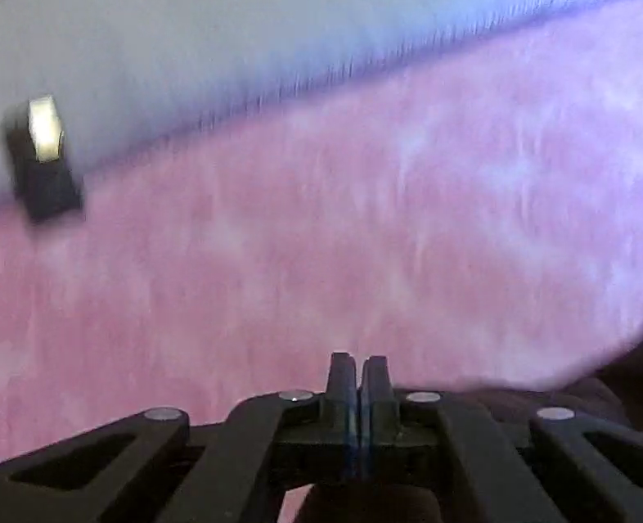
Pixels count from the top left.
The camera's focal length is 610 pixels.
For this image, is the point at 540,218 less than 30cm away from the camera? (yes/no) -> No.
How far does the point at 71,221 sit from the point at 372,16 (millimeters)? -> 507mm.
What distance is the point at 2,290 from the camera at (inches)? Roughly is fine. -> 24in.
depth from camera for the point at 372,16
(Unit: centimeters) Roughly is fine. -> 84cm.
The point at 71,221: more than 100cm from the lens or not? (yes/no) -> No.
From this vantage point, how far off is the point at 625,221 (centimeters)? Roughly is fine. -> 61cm.
